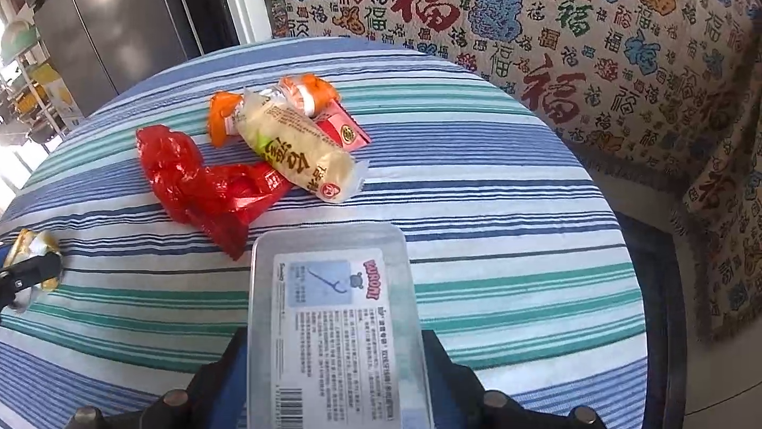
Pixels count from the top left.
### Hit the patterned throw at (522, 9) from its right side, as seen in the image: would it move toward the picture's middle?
yes

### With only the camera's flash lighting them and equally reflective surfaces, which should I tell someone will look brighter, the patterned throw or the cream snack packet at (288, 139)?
the cream snack packet

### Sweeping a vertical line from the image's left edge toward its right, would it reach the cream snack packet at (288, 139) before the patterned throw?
yes

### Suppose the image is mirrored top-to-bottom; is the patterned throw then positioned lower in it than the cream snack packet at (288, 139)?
yes

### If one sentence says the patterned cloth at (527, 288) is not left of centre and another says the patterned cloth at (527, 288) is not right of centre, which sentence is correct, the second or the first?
the first

